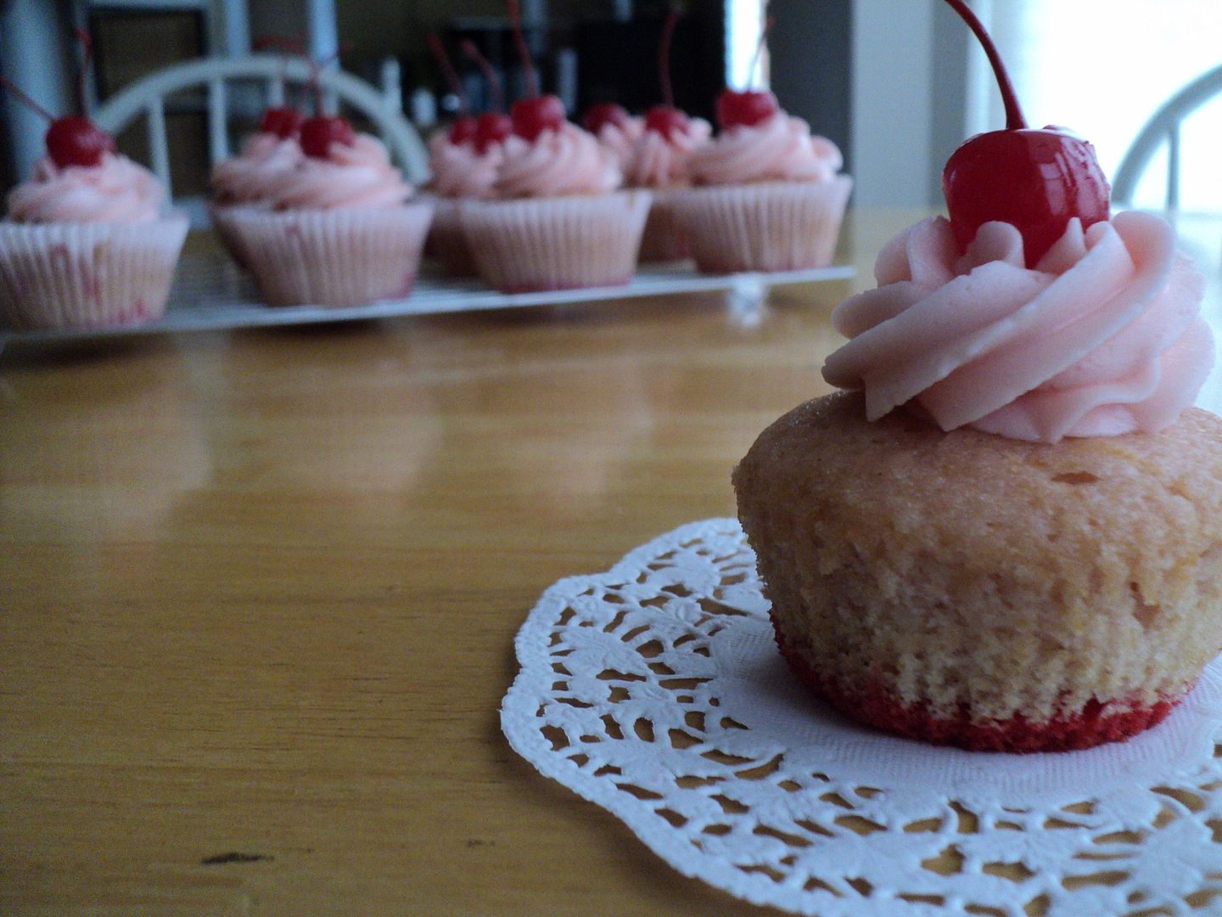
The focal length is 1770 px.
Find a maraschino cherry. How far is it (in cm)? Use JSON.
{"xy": [667, 109], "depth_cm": 71.6}
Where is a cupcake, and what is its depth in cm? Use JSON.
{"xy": [552, 205], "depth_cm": 61.6}
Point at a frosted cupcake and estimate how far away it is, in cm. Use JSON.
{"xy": [463, 161], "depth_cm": 71.2}
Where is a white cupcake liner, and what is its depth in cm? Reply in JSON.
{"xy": [333, 253], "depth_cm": 60.5}
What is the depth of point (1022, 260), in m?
0.351
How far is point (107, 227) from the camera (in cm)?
56.5
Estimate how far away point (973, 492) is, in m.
0.340
